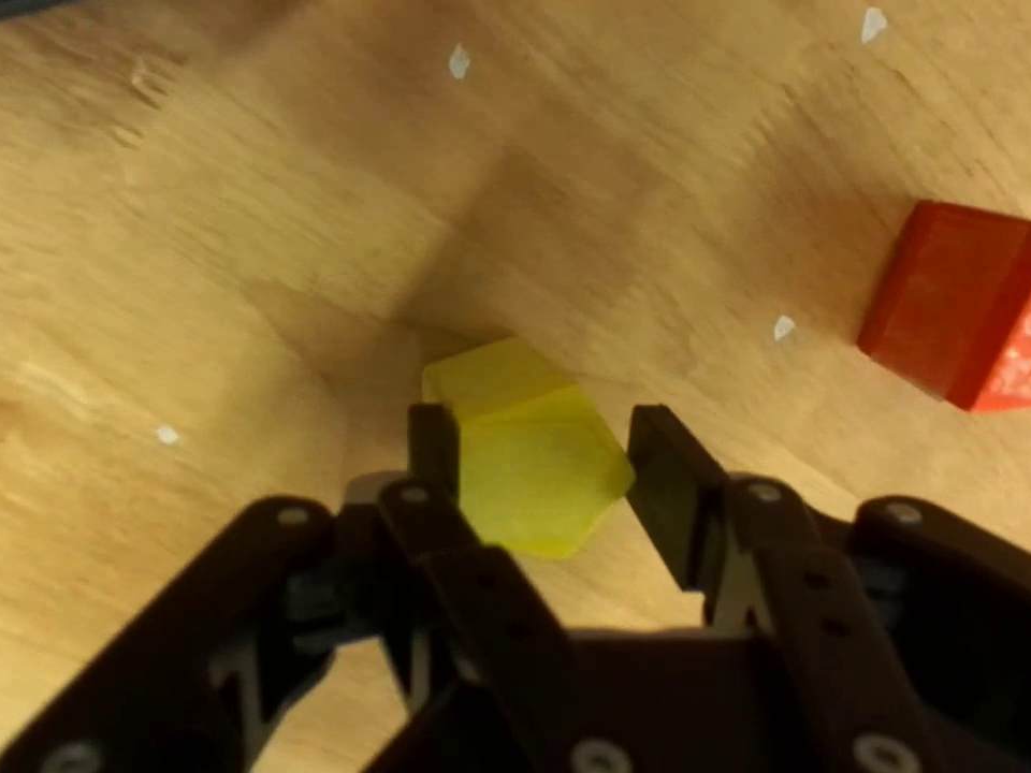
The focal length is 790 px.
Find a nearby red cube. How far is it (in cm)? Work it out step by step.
Pixel: (971, 306)
Endpoints: (965, 410), (1012, 216)
Apparent size = √((1012 − 965)² + (410 − 216)²) = 200 px
Real size ≈ 4.2 cm
Depth = focal length × real size ÷ apparent size = 790 × 4.2 ÷ 200 = 16.6 cm
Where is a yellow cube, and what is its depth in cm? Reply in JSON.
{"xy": [539, 485], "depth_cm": 15.8}
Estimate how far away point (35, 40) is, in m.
0.15
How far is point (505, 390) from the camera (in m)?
0.16
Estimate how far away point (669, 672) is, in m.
0.09
